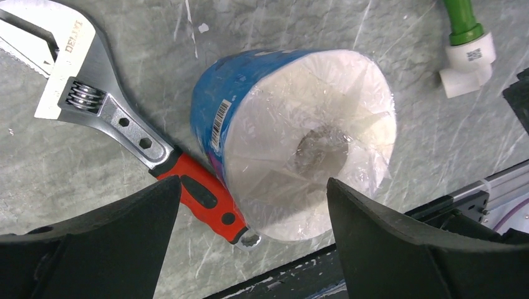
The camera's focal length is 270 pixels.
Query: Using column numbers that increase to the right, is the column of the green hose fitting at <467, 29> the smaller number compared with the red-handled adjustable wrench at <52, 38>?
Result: No.
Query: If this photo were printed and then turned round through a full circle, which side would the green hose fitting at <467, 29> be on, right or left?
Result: Right.
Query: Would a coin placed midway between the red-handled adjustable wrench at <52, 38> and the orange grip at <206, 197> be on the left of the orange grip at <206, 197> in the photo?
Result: Yes.
